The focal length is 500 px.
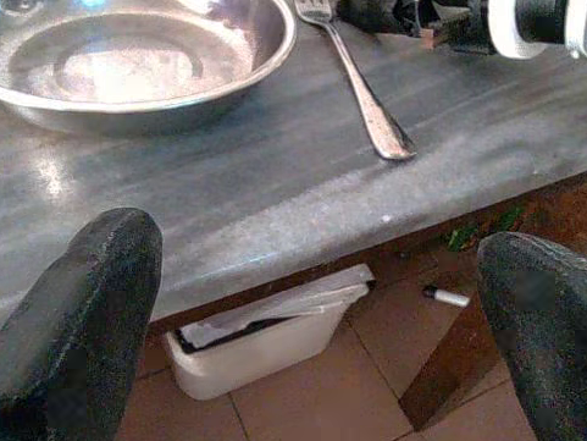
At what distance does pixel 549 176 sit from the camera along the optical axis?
9.66 inches

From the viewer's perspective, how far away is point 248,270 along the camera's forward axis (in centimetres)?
17.8

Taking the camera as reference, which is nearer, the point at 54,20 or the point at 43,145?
the point at 43,145

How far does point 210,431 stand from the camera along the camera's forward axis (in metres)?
0.825

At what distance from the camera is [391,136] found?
0.229 metres

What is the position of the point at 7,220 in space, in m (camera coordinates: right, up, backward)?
(-0.100, 0.000, -0.172)

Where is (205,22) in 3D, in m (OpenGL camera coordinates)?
(-0.049, 0.110, -0.273)

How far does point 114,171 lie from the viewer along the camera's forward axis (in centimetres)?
19.5

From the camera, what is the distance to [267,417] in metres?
0.852

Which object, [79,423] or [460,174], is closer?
[79,423]

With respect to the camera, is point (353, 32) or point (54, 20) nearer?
point (54, 20)

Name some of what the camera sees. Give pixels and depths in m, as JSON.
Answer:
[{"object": "bowl", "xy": [111, 36], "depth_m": 0.259}]

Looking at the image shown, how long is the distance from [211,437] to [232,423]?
41 millimetres

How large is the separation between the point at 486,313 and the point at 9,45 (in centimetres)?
24.0

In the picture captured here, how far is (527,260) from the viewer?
0.087m

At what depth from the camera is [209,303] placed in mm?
181

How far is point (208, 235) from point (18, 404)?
0.125m

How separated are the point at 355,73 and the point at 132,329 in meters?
0.206
